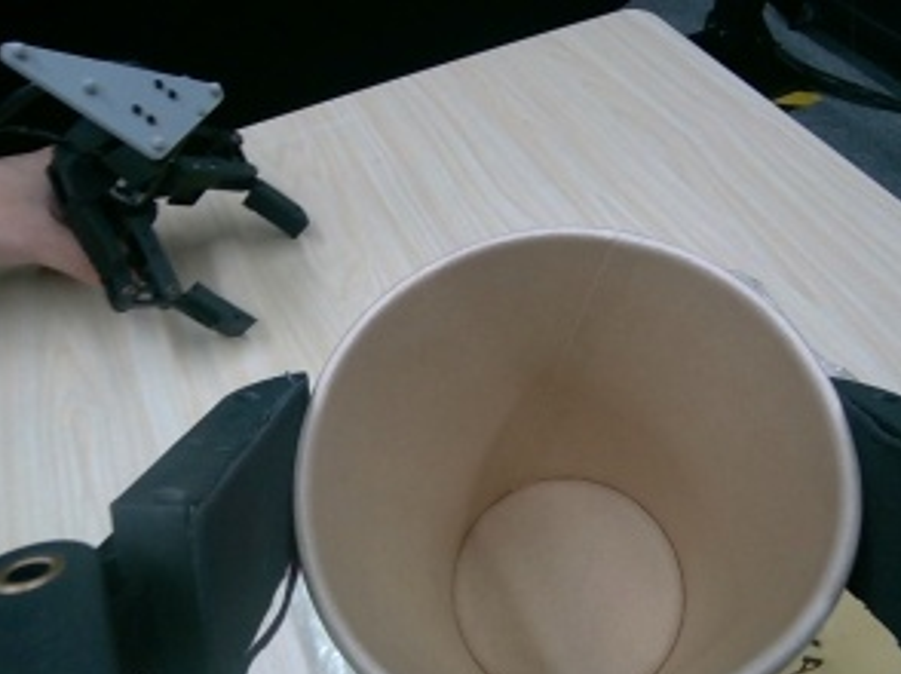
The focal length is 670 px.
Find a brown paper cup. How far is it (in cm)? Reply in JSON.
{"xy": [580, 467], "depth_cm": 16.3}
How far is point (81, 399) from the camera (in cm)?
37.5
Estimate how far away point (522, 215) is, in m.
0.451
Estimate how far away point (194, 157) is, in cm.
39.5
